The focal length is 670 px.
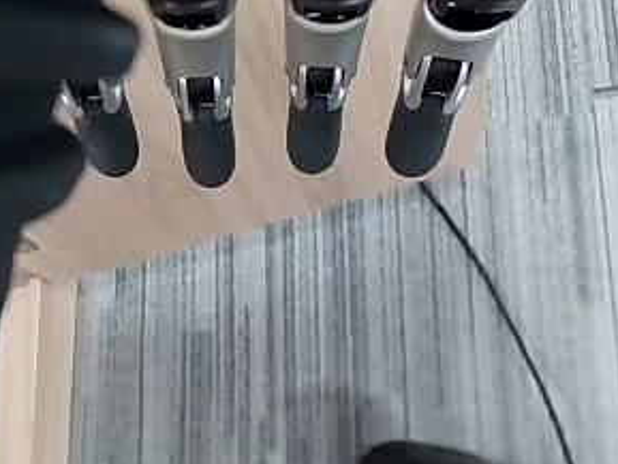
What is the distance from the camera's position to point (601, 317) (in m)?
0.616

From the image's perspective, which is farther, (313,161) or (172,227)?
(172,227)

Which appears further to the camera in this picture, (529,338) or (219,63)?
(529,338)

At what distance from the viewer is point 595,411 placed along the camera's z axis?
1.945ft

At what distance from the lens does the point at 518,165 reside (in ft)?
2.191

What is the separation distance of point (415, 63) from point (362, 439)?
1.673ft

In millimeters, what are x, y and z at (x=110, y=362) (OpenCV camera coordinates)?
(-204, 133, 667)

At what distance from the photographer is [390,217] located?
26.41 inches

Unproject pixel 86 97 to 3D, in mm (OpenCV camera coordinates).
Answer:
(-44, -27, 133)

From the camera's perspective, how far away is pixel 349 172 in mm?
575

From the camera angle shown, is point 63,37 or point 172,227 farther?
point 172,227

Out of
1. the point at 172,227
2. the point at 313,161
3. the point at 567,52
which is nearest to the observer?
the point at 313,161

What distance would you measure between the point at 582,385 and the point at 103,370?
1.440ft

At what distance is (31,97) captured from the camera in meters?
0.058

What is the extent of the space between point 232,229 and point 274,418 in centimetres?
18.2

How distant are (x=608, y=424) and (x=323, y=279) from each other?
263mm

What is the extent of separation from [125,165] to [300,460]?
19.53 inches

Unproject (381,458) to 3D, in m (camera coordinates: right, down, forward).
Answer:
(0.064, 0.197, 0.592)

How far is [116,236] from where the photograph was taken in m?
0.571

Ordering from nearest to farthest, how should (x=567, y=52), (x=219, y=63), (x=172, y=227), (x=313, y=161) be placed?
(x=219, y=63)
(x=313, y=161)
(x=172, y=227)
(x=567, y=52)

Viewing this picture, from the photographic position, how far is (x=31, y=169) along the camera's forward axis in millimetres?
59

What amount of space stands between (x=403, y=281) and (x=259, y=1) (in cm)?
35.1

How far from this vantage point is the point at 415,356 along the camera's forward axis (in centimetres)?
62.7
